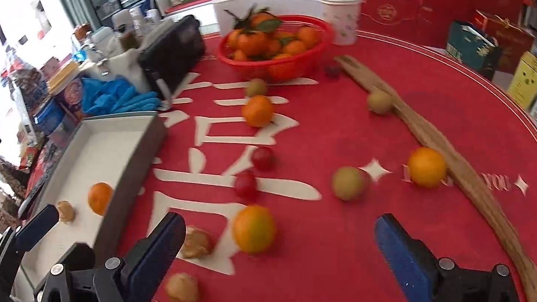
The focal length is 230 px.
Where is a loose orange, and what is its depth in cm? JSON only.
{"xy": [253, 229], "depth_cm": 15.3}
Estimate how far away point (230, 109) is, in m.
0.286
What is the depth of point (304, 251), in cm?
16.5
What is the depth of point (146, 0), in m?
1.386
